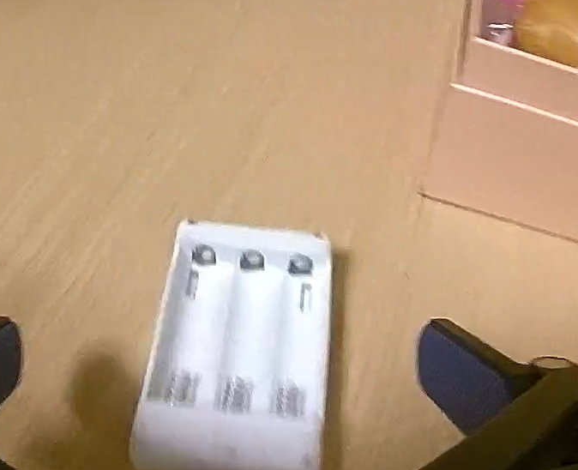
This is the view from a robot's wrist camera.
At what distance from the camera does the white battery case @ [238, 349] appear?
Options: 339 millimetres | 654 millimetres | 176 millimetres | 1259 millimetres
176 millimetres
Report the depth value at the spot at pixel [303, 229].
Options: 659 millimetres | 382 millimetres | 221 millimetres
221 millimetres
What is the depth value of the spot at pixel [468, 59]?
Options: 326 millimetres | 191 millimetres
191 millimetres
